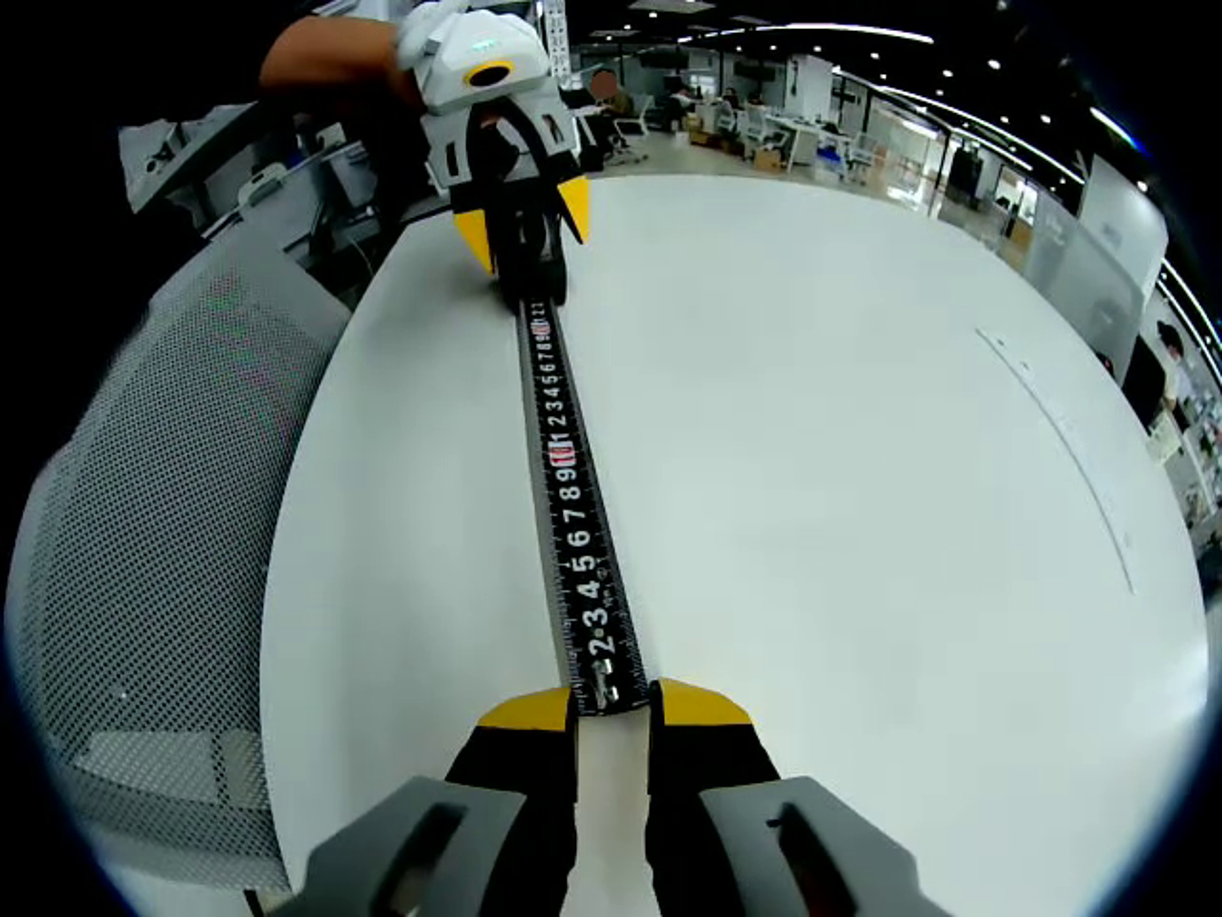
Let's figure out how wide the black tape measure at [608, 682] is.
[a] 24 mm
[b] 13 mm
a
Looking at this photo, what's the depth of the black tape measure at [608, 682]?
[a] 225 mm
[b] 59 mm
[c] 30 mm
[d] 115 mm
d
